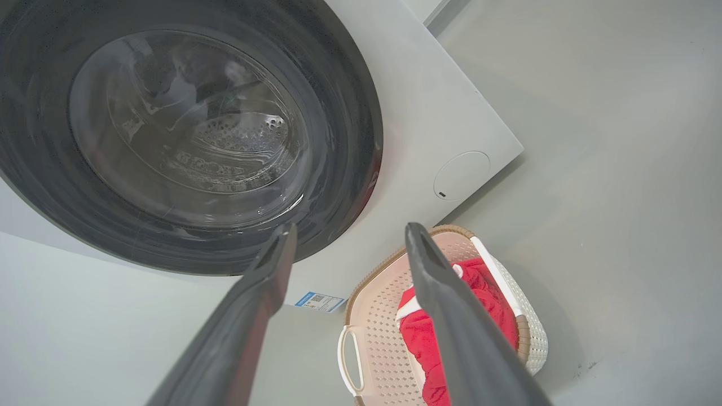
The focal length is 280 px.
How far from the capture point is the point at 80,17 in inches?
10.23

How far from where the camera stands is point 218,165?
1.488 ft

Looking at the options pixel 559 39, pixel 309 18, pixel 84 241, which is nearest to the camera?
pixel 309 18

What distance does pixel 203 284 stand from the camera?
0.548 meters

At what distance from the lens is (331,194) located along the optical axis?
0.451 metres

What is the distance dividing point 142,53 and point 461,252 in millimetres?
511

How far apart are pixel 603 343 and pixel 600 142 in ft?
1.050

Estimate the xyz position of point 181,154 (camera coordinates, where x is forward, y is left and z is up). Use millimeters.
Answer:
(427, 281, 109)

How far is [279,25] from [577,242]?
505mm

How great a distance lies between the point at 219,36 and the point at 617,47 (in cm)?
66.6

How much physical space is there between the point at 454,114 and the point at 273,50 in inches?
10.81

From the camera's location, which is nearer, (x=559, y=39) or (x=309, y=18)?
(x=309, y=18)

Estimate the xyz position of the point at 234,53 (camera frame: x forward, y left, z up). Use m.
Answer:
(0.331, 0.153, 0.207)

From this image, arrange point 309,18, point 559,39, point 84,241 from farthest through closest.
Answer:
point 559,39 > point 84,241 > point 309,18

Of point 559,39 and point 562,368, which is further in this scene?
point 559,39

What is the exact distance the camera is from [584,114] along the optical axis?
0.486 meters

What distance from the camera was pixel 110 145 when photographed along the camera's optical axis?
375 mm

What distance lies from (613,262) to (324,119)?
45.1 cm

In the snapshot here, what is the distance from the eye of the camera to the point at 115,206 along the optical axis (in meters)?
0.414

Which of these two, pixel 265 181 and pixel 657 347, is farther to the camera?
pixel 265 181

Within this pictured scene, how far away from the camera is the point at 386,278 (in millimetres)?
543

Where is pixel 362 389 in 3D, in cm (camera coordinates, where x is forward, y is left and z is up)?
(46.2, -0.3, -27.9)

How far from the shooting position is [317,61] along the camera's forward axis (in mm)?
322
